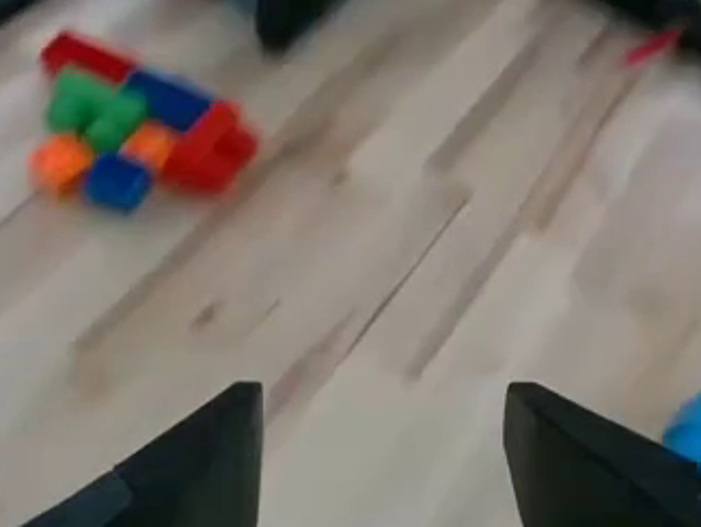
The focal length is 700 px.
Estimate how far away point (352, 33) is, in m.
0.580
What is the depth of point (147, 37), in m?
0.541
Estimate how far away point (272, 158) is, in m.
0.500
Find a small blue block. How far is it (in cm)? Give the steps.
Pixel: (117, 180)
Edges: (89, 172), (145, 195)
Span in the image = √((145 − 89)² + (195 − 172)²) = 61 px
Real span ≈ 3.8 cm
Distance from the camera = focal length × real span / span in the image = 700 × 3.8 / 61 = 43.6 cm
